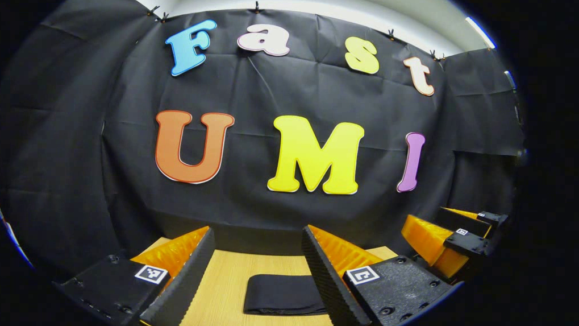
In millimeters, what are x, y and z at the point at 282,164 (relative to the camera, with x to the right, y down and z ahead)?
(-12, 4, 330)

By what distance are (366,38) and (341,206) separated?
1.536ft

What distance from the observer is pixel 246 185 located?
32.8 cm

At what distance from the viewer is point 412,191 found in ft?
1.241

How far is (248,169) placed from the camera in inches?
12.84

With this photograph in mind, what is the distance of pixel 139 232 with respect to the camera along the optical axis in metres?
0.290

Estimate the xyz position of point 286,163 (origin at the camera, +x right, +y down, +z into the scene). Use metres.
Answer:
(-0.006, 0.001, 0.331)

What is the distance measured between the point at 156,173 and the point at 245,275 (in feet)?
1.029

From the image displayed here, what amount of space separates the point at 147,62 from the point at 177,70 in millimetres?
99

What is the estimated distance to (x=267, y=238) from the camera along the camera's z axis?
34.6cm

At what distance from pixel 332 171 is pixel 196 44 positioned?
419 millimetres

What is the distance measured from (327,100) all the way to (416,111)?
0.843 feet

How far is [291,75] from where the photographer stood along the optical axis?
314mm

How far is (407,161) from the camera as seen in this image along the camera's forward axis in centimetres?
36.6

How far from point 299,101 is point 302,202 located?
217 mm

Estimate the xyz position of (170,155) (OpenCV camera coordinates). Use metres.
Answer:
(-0.231, -0.016, 0.300)

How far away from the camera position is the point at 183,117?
296mm

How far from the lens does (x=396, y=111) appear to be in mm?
354
